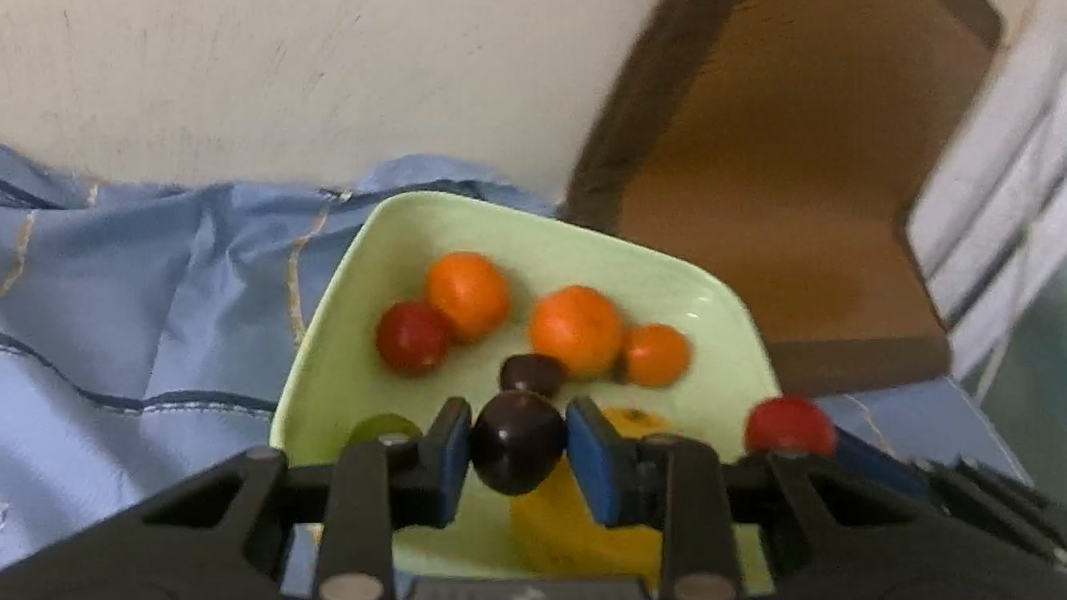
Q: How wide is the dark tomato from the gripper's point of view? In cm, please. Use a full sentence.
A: In reality, the dark tomato is 2.3 centimetres wide.
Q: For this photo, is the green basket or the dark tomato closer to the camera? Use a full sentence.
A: Of the two, the green basket and the dark tomato, the one nearest the camera is the dark tomato.
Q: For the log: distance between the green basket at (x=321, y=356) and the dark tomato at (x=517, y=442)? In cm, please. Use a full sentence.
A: The green basket and the dark tomato are 7.4 centimetres apart.
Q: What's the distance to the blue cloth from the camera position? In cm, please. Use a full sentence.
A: The distance from the camera to the blue cloth is 20.1 centimetres.
